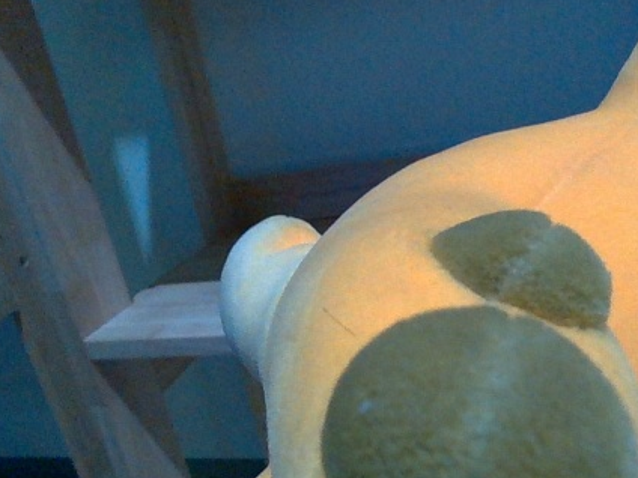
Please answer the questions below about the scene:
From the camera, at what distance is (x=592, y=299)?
66mm

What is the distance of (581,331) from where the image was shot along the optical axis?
65 mm

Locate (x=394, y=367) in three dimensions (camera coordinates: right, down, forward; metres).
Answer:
(0.008, 0.013, 0.059)

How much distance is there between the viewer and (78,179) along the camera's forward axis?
0.484 metres

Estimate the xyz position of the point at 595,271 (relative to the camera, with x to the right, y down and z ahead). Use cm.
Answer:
(3.3, 0.4, 6.9)

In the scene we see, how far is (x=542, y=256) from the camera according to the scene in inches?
2.60

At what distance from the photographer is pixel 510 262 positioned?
2.60 inches

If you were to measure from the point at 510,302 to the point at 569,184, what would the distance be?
2.43 inches

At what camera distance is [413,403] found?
0.055 metres

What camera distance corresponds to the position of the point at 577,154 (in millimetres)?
122

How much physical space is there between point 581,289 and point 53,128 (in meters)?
0.466

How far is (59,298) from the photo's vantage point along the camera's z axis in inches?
18.39

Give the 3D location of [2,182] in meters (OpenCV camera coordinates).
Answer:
(-0.219, -0.038, 0.442)

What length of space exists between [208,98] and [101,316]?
28.7 centimetres

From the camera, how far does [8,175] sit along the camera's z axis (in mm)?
440
